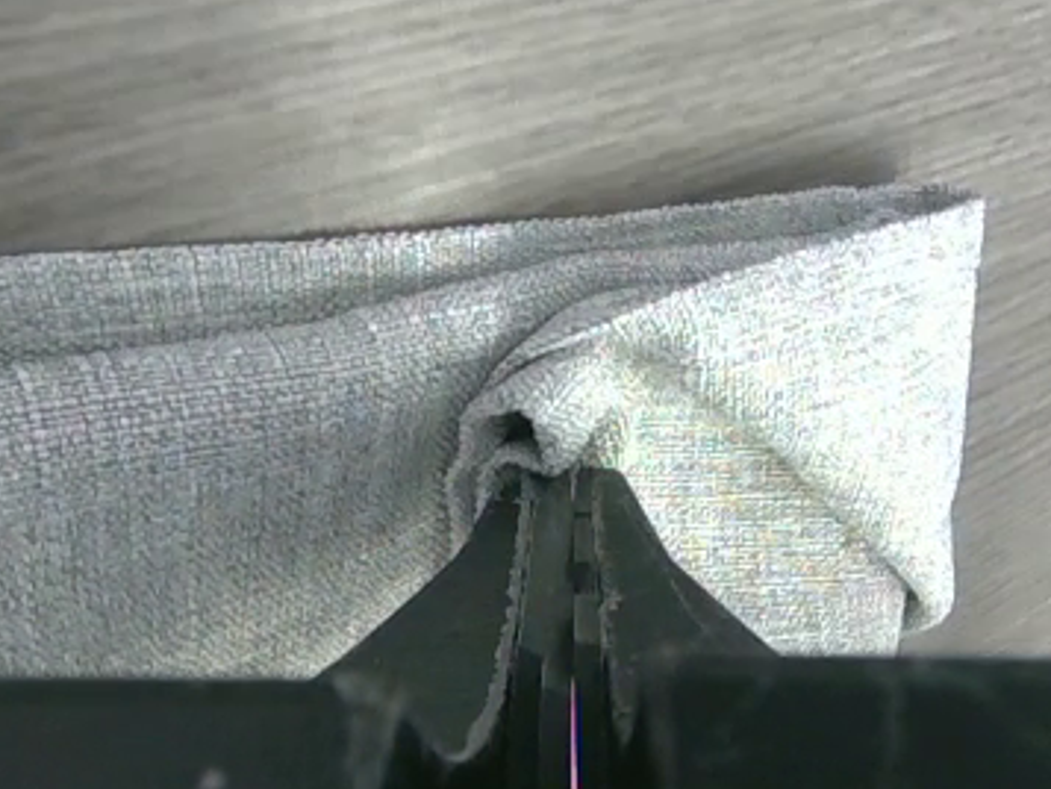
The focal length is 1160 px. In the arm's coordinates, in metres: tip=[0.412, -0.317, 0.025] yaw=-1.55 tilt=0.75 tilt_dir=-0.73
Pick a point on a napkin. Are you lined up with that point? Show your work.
Napkin: at (89, 451)
Going straight down, the gripper lands at: (526, 454)
Offset right in the picture ≈ -0.056 m
Offset up in the picture ≈ 0.017 m
Picture right, in the arm's axes = (cos(yaw), sin(yaw)) = (cos(-1.55), sin(-1.55)) = (0.021, -1.000)
Picture up, in the arm's axes = (-sin(yaw), cos(yaw)) = (1.000, 0.021)
Move = offset right × picture right + offset up × picture up = -0.056 × (0.021, -1.000) + 0.017 × (1.000, 0.021) = (0.016, 0.056) m
Goal = tip + move = (0.412, -0.317) + (0.016, 0.056) = (0.428, -0.261) m
Distance to move = √(0.016² + 0.056²) = 0.058 m
Lined up (within 0.02 m)? 0.058 ≥ 0.02, so no
